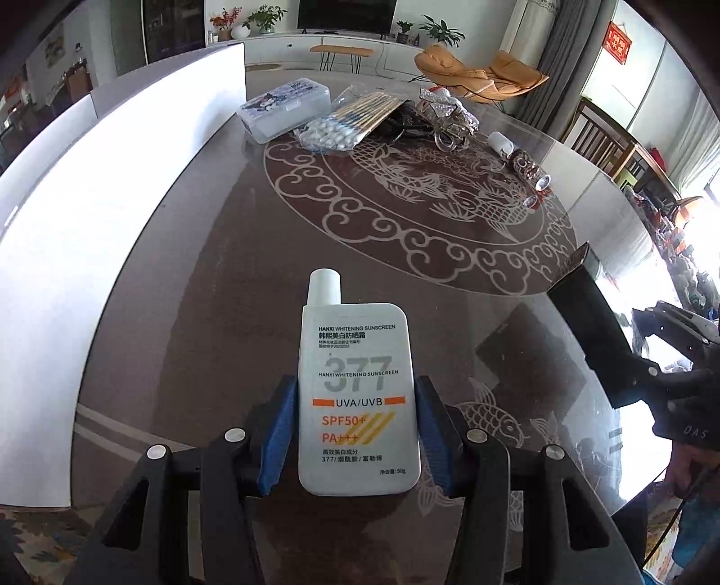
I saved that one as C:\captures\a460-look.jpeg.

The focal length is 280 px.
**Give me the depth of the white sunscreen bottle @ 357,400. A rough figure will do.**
Approx. 11 centimetres.

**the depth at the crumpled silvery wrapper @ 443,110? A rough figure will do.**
Approx. 23 centimetres.

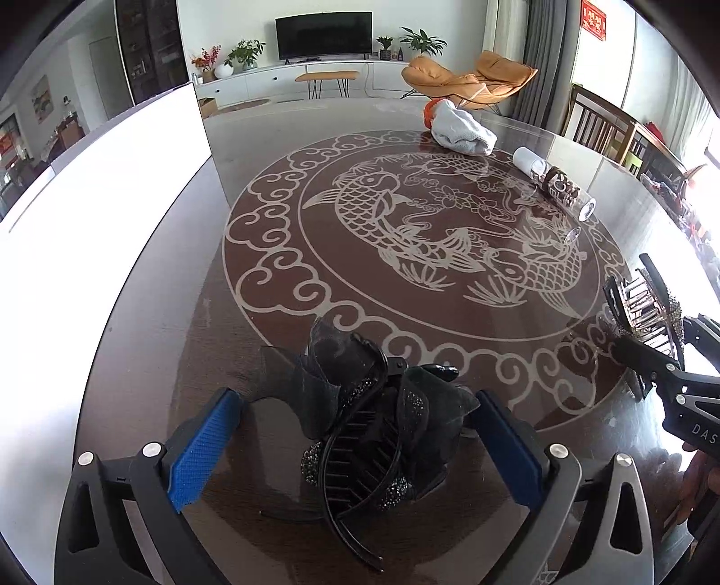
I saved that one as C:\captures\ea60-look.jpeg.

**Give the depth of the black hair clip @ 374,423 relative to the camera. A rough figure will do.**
Approx. 9 centimetres.

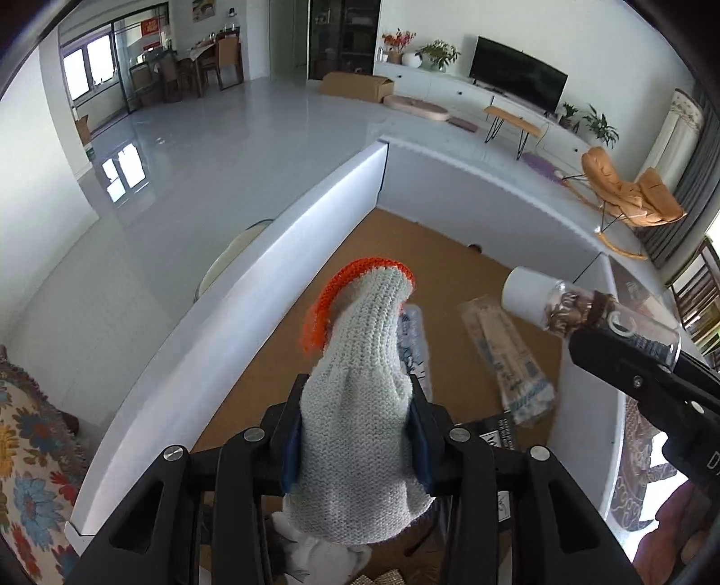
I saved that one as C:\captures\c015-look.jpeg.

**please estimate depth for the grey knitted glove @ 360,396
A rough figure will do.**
Approx. 9 centimetres.

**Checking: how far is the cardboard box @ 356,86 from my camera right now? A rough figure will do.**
Approx. 198 centimetres.

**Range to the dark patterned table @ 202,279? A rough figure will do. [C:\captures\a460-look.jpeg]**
Approx. 15 centimetres.

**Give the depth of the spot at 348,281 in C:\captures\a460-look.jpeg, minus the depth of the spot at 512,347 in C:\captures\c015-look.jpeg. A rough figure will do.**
-9 centimetres.

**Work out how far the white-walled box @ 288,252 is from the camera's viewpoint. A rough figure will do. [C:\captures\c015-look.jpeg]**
Approx. 22 centimetres.

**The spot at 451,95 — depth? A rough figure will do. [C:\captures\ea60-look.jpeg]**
Approx. 122 centimetres.

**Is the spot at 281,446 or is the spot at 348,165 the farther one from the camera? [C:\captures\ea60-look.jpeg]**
The spot at 348,165.

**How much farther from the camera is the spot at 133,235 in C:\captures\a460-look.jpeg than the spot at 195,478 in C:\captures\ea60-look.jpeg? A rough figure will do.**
9 centimetres.

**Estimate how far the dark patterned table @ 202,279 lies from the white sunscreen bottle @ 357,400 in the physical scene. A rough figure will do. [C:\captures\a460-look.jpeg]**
Approx. 12 centimetres.

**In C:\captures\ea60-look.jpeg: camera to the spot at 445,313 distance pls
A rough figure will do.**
Approx. 13 centimetres.

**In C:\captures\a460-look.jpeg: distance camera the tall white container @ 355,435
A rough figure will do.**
Approx. 10 centimetres.

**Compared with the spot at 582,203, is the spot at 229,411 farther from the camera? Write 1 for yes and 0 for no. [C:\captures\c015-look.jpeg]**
0

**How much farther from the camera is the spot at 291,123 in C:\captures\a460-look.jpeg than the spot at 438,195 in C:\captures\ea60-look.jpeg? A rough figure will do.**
3 centimetres.

